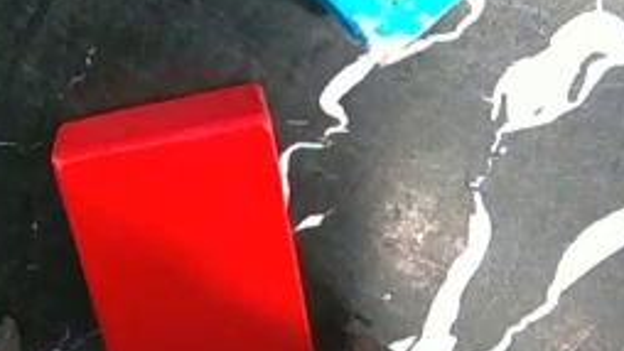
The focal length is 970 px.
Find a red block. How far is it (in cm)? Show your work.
Pixel: (173, 202)
Opposite edges: (99, 314), (299, 274)
Apparent size = √((299 - 99)² + (314 - 274)²) = 204 px
True size ≈ 2.8 cm
Distance from the camera = focal length · true size / apparent size = 970 · 2.8 / 204 = 13.3 cm
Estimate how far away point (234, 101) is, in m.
0.126
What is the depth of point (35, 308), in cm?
14.7
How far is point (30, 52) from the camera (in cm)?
12.9
